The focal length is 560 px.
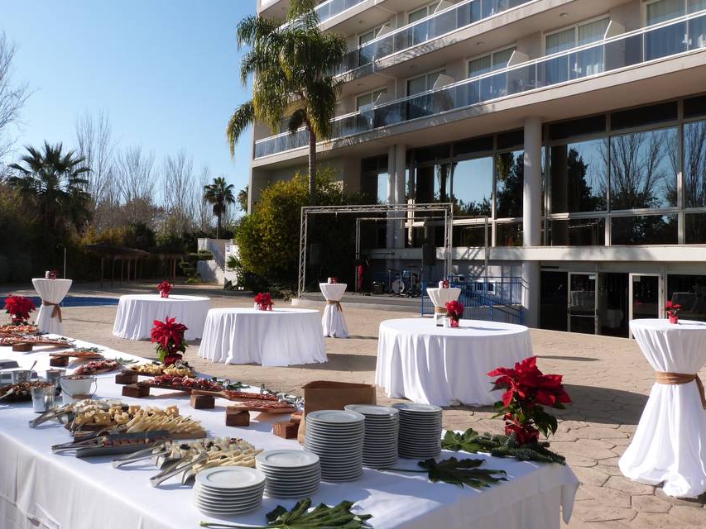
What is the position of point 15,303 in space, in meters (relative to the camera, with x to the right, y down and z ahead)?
(-3.88, 0.45, 6.34)

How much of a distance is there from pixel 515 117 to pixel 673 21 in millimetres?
5535

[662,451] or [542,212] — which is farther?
[542,212]

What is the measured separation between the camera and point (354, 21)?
998 inches

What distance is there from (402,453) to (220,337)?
735cm

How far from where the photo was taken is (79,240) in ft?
119

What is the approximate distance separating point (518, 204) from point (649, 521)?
1766 centimetres

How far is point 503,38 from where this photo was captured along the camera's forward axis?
19881 mm

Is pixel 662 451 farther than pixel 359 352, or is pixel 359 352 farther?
pixel 359 352

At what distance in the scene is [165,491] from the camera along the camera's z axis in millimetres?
1904

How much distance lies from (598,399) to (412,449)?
5.95m

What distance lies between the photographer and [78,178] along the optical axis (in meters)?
34.3

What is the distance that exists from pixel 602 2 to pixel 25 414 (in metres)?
19.2

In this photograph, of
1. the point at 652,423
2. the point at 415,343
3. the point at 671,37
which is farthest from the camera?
the point at 671,37

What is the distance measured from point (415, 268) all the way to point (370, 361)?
43.5 ft

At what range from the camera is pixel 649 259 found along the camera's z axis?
15.5 m

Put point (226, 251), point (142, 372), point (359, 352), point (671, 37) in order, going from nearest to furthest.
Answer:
point (142, 372) < point (359, 352) < point (671, 37) < point (226, 251)

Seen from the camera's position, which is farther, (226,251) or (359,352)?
(226,251)

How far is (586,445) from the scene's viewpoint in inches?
212

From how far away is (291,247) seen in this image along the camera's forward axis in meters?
24.8

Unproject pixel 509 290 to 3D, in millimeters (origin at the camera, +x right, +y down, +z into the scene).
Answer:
(5427, 904, 19335)

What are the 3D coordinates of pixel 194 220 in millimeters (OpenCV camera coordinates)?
(-16235, -4527, 56627)

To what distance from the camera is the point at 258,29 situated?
23150mm
